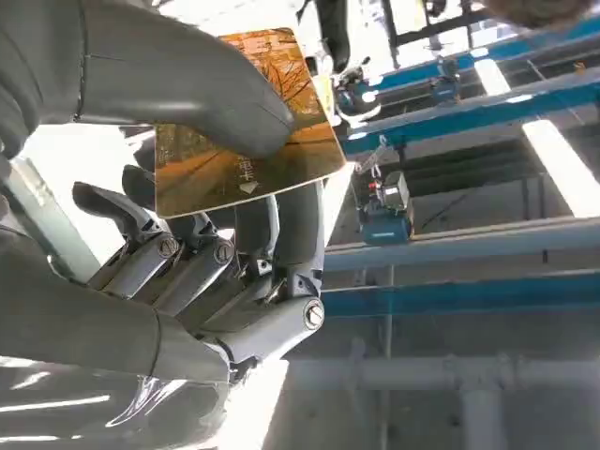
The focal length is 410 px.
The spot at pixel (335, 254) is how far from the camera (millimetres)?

Its depth is about 2536 millimetres.

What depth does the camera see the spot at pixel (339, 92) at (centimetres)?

The spot at pixel (339, 92) sits about 193.7 centimetres away.

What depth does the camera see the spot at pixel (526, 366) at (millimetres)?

It's roughly 1782 millimetres from the lens.

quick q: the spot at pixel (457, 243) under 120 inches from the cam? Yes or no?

Yes.

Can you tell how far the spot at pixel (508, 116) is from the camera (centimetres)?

That's 355.8 centimetres.

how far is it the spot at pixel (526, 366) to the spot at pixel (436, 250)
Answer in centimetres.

They're about 75.9 centimetres apart.

